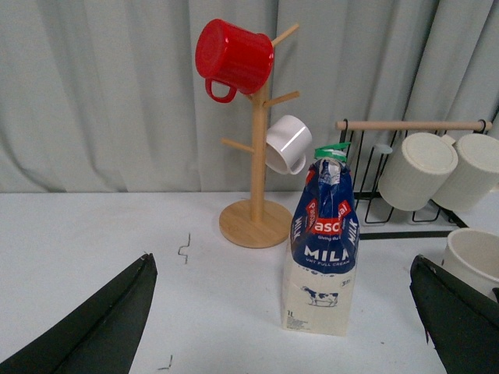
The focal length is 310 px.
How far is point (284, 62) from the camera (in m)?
0.47
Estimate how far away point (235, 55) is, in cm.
34.4
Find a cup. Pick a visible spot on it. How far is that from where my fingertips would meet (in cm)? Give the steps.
Where the fingertips would meet: pixel (276, 257), depth ≈ 10.2 cm
Cup: pixel (235, 56), depth ≈ 34.4 cm
Forward = object depth − fingertip depth = 34.4 − 10.2 = 24.2 cm
Right of the fingertips ≈ -2.5 cm
Down from the fingertips ≈ -17.1 cm
Straight-line distance = √(forward² + right² + down²) = √(24.2² + (-2.5)² + (-17.1)²) = 29.7 cm
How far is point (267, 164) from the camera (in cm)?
52.4
